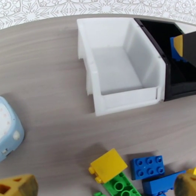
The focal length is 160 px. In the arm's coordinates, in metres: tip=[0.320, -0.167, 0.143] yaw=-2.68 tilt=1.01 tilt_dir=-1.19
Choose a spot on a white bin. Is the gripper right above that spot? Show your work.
White bin: at (129, 100)
Spot straight below the gripper: (91, 189)
Gap right in the picture ≈ 0.050 m
Gap up in the picture ≈ 0.128 m
Picture right, in the arm's axes = (cos(yaw), sin(yaw)) = (cos(-2.68), sin(-2.68)) = (-0.895, -0.445)
Picture up, in the arm's axes = (-sin(yaw), cos(yaw)) = (0.445, -0.895)
Move = gap right · picture right + gap up · picture up = 0.050 · (-0.895, -0.445) + 0.128 · (0.445, -0.895) = (0.012, -0.137) m
New position = tip + move = (0.320, -0.167) + (0.012, -0.137) = (0.332, -0.304) m
Distance to move = √(0.012² + (-0.137)²) = 0.138 m
Lined up (within 0.02 m)? 0.138 ≥ 0.02, so no
